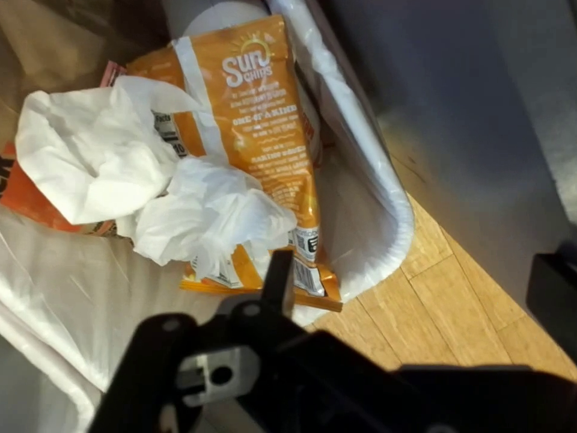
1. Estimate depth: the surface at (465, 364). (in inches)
49.4 inches
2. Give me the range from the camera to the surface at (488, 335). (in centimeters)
122.2 centimeters
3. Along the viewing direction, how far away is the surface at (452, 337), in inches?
47.9 inches
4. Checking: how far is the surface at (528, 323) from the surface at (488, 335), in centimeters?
12.1 centimeters
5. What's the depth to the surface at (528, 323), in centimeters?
121.1 centimeters
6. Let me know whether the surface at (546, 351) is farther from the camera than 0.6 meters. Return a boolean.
true
